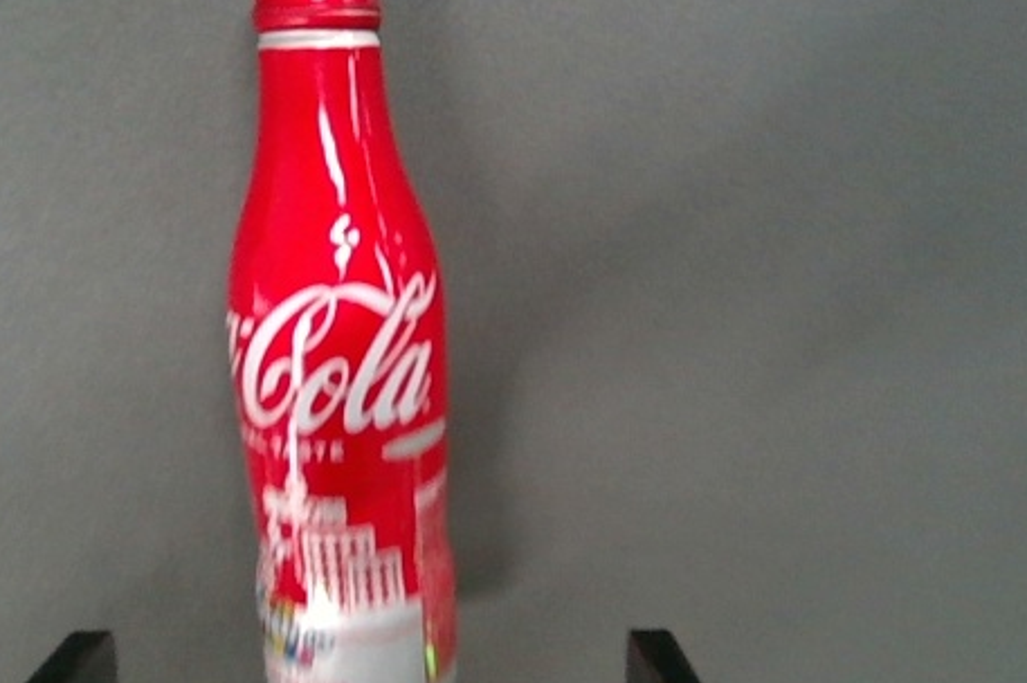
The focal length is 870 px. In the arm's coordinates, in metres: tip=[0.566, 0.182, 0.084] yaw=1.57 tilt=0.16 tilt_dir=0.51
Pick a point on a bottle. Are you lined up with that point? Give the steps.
Bottle: at (333, 286)
Going straight down, the gripper lands at: (359, 526)
Offset right in the image: about -0.003 m
Offset up in the image: about 0.056 m
Image right, in the arm's axes = (cos(yaw), sin(yaw)) = (cos(1.57), sin(1.57)) = (0.001, 1.000)
Image up, in the arm's axes = (-sin(yaw), cos(yaw)) = (-1.000, 0.001)
Move = offset right * image right + offset up * image up = -0.003 * (0.001, 1.000) + 0.056 * (-1.000, 0.001) = (-0.056, -0.003) m
New position = tip + move = (0.566, 0.182) + (-0.056, -0.003) = (0.510, 0.179) m
Distance to move = sqrt((-0.056)^2 + (-0.003)^2) = 0.056 m
Lined up (within 0.02 m)? 0.056 >= 0.02, so no
